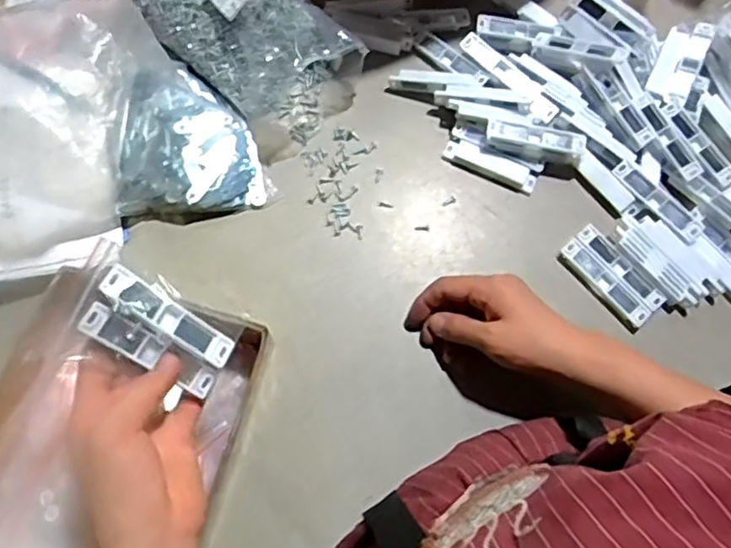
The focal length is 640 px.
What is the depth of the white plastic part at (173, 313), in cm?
41.4
